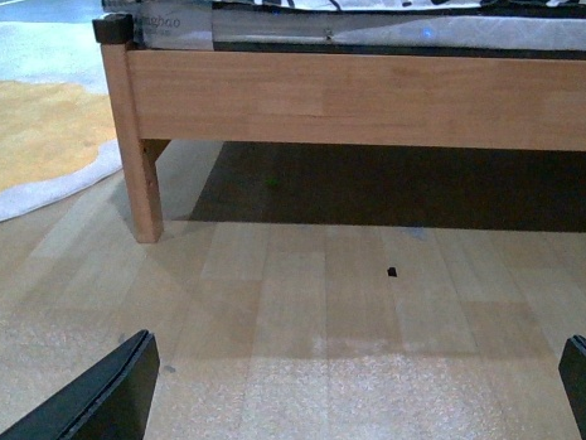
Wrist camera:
How much farther away does the surface at <309, 264> sit than the surface at <335, 375>? (in cm)
=> 26.9 cm
From this vantage point, how far off is the surface at <211, 434>? (in cm)
=> 66.0 cm
Need depth of the surface at <221, 238> from the camera. (in cm)
=> 110.6 cm
Estimate the camera's range to the surface at <124, 241>. (in cm)
=> 109.8 cm
Work out how far the surface at <431, 59> is from the camera's viewpoint. (in cm)
=> 85.2 cm
From where this photo was taken, how far away is the surface at <513, 262>? (in cm)
=> 102.3 cm
How far are the surface at <309, 264> and the surface at <513, 262> from each other? (in cm)
=> 42.5 cm
